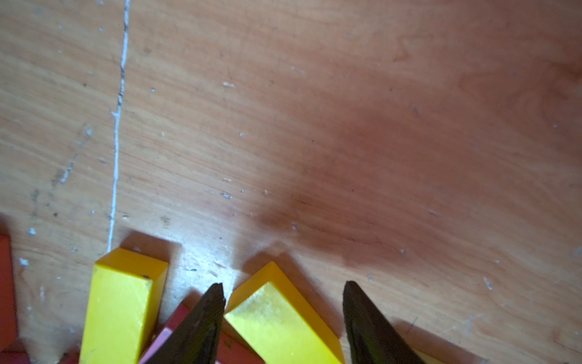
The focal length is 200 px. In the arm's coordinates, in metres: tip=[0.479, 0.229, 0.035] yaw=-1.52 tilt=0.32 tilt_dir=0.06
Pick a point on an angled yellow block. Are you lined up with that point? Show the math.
Angled yellow block: at (276, 321)
Going straight down, the gripper lands at: (287, 287)
Error right in the image ≈ -0.005 m
Error up in the image ≈ -0.016 m
Image right, in the arm's axes = (cos(yaw), sin(yaw)) = (cos(-1.52), sin(-1.52)) = (0.051, -0.999)
Image up, in the arm's axes = (-sin(yaw), cos(yaw)) = (0.999, 0.051)
Move = error right · image right + error up · image up = -0.005 · (0.051, -0.999) + (-0.016) · (0.999, 0.051) = (-0.016, 0.004) m
Target = tip + move = (0.479, 0.229) + (-0.016, 0.004) = (0.463, 0.233) m
Distance to move = √((-0.016)² + 0.004²) = 0.016 m
Lined up (within 0.02 m)? 0.016 < 0.02, so yes
